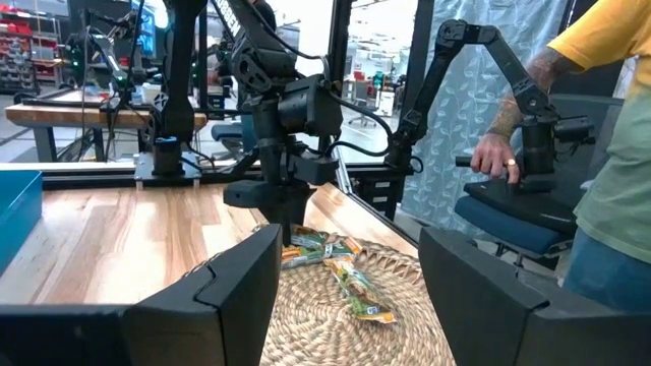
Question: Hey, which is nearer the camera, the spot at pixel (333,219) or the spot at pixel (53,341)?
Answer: The spot at pixel (53,341)

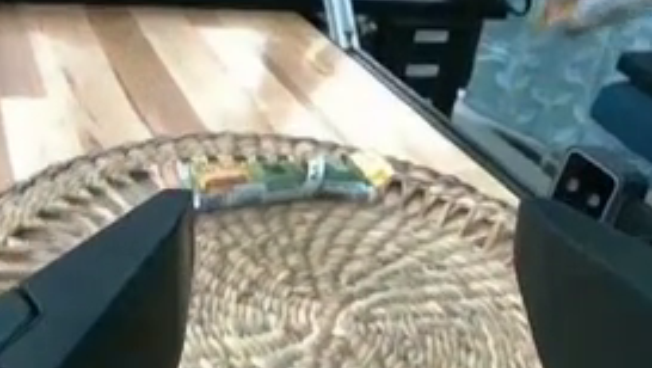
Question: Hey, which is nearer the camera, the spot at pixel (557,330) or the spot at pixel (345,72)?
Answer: The spot at pixel (557,330)

